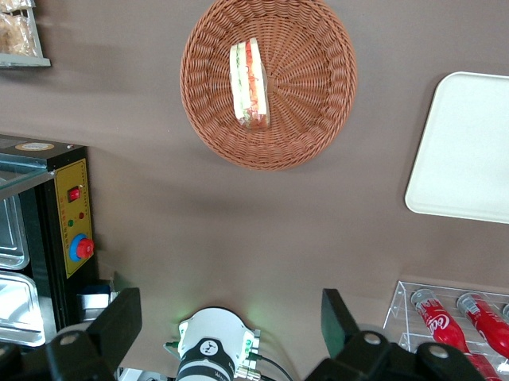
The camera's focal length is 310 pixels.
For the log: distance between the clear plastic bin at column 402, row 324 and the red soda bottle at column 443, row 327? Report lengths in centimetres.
About 14.9cm.
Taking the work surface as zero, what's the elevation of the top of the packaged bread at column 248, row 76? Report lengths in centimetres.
Its top is 12.5cm up.
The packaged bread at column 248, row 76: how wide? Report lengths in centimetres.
My estimate is 5.3cm.
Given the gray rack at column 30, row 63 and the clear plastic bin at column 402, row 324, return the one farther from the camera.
The clear plastic bin is the more distant one.
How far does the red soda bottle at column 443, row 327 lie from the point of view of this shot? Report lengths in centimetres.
About 58.7cm.
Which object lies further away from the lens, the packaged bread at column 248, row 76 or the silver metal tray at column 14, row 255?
The silver metal tray sits farther back.
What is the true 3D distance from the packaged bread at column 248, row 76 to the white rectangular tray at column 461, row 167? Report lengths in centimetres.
43.7cm or so.
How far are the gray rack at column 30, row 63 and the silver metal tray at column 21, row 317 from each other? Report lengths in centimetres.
It's about 52.5cm.
